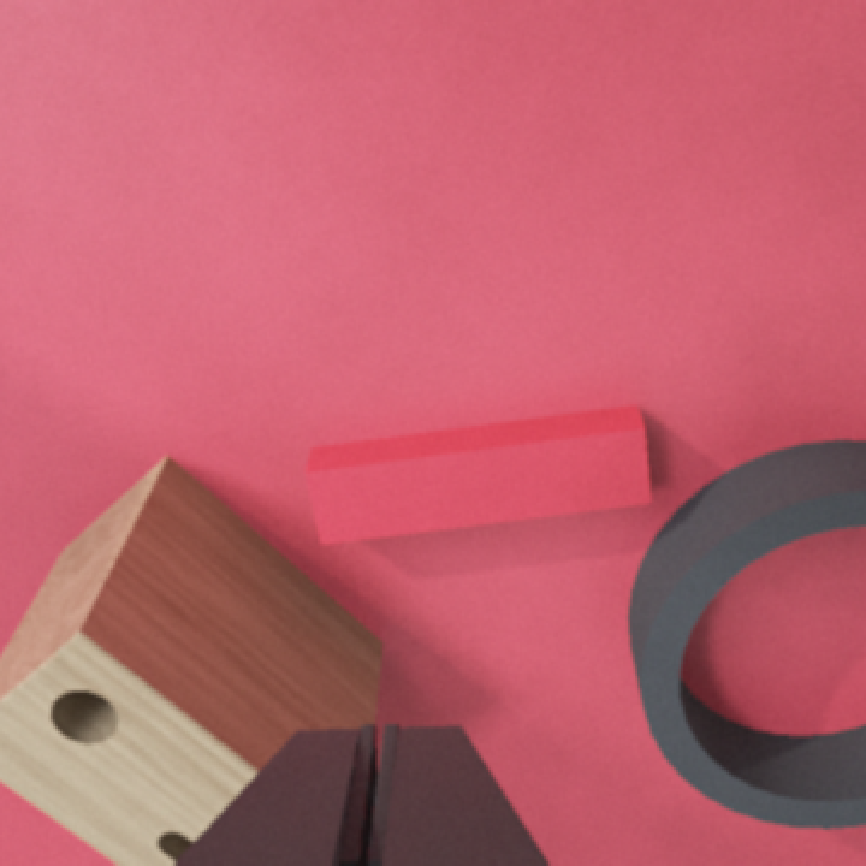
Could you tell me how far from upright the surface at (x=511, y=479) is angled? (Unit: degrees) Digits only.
90
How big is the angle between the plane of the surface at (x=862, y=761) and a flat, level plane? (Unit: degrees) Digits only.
90
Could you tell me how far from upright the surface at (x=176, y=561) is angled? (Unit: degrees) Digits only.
0
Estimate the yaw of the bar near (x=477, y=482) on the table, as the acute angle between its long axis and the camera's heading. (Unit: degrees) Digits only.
78
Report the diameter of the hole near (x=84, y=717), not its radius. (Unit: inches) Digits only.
0.5
